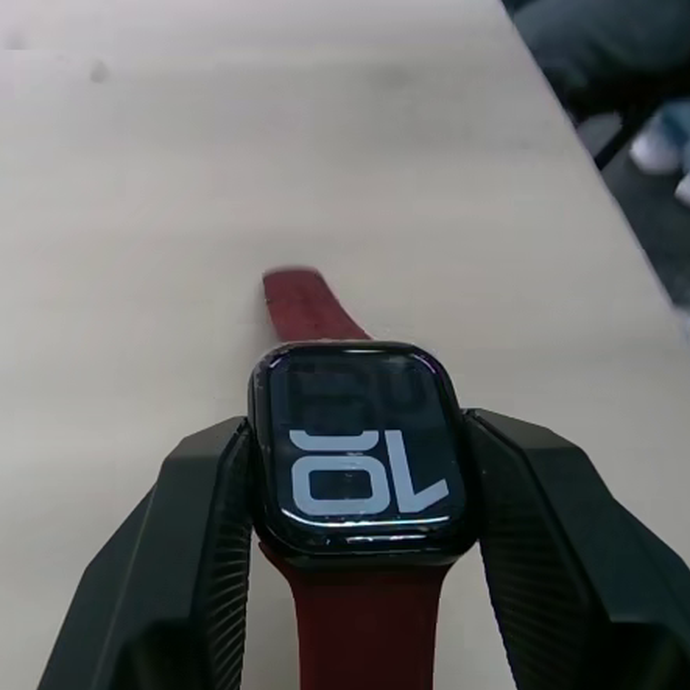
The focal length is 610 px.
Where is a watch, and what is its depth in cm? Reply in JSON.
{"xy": [365, 514], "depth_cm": 8.5}
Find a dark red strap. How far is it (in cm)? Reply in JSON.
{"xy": [365, 622], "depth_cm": 8.8}
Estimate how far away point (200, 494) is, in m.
0.07
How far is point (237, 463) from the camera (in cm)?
8.4
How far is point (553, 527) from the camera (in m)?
0.07
